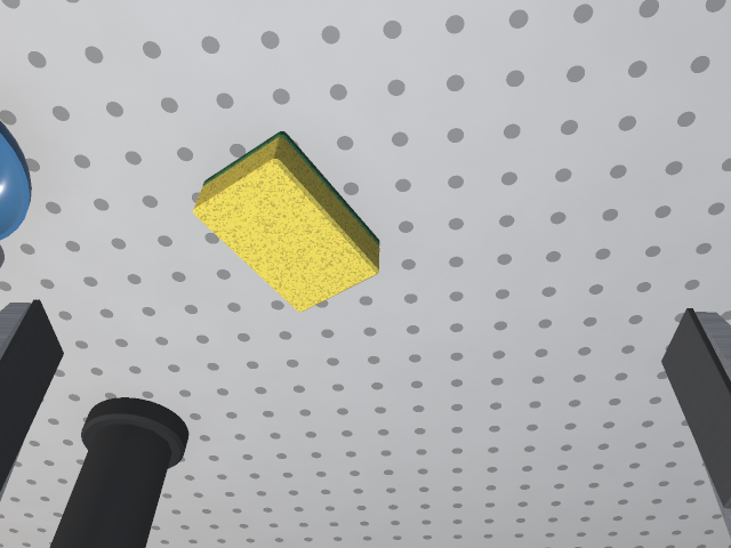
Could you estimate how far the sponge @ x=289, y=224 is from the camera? 391 mm, roughly.
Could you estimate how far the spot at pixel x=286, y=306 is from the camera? 484 mm, roughly.
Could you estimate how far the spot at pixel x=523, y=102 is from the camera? 370 mm, roughly.
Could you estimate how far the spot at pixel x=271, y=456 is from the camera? 616 mm, roughly.
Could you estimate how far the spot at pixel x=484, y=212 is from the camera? 422 mm, roughly.
